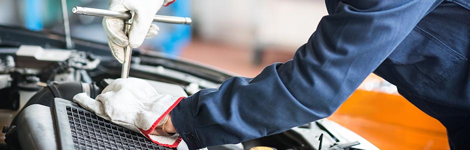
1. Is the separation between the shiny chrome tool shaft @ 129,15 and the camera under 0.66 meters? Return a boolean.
false
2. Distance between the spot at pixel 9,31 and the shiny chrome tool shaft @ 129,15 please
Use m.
~0.81 meters
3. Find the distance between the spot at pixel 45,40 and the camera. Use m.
~2.24 meters
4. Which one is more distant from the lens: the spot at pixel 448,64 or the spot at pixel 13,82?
the spot at pixel 13,82
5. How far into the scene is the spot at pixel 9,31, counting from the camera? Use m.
~2.23 meters
